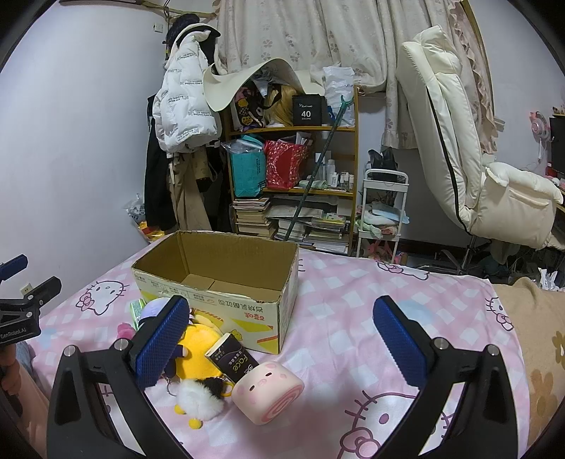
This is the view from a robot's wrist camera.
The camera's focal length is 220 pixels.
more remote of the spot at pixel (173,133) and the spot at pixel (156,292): the spot at pixel (173,133)
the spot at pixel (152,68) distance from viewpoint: 97.0cm
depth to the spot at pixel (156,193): 105.0cm
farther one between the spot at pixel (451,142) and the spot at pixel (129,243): the spot at pixel (129,243)
